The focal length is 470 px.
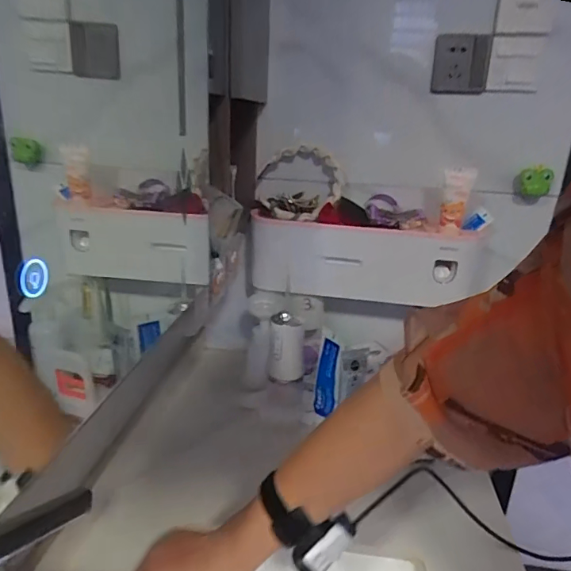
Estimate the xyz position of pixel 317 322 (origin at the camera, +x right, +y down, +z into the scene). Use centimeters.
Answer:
(6.2, 7.2, 90.5)

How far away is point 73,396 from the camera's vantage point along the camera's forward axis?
2.441 feet

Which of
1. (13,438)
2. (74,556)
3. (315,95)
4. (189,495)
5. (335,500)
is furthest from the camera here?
(315,95)

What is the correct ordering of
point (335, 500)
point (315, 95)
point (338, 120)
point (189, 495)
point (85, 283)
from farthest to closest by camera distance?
point (338, 120) → point (315, 95) → point (85, 283) → point (189, 495) → point (335, 500)

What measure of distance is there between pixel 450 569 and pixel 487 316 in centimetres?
38.7

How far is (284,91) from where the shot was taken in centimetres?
100.0

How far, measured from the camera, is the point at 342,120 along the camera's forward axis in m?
1.399

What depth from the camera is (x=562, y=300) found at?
270 mm

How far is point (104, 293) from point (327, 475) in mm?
707

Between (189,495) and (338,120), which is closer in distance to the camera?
(189,495)

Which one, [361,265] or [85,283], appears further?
[85,283]

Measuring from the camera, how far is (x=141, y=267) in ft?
2.890

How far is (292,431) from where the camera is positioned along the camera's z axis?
73.0 centimetres

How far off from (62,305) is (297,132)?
693mm

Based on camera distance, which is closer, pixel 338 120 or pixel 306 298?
pixel 306 298

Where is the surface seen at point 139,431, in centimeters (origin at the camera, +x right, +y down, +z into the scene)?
(-22.1, 22.1, 70.3)

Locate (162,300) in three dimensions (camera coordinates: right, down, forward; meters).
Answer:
(-0.271, 0.034, 1.025)

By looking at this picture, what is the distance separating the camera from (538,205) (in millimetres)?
838

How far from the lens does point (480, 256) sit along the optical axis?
86.7 cm

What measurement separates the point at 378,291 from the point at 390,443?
0.434 m

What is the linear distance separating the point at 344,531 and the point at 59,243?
719 millimetres

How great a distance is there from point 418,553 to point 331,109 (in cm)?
110.3

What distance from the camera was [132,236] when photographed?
85.0 centimetres
